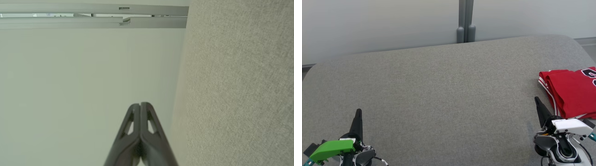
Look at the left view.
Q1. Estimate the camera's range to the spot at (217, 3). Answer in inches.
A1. roughly 10.5 inches

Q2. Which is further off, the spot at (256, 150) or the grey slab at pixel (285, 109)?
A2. the spot at (256, 150)

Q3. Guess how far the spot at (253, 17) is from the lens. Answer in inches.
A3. roughly 7.7 inches

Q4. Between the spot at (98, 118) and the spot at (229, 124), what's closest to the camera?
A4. the spot at (229, 124)

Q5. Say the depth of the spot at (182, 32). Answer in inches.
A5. roughly 28.7 inches

